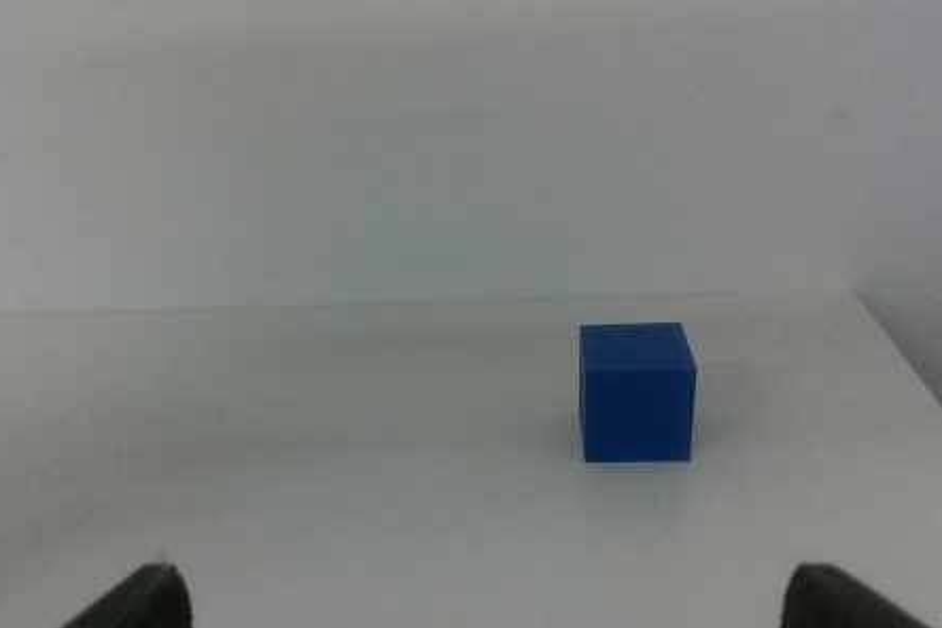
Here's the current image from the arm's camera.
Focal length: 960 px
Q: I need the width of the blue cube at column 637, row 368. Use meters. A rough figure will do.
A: The blue cube at column 637, row 368: about 0.05 m.
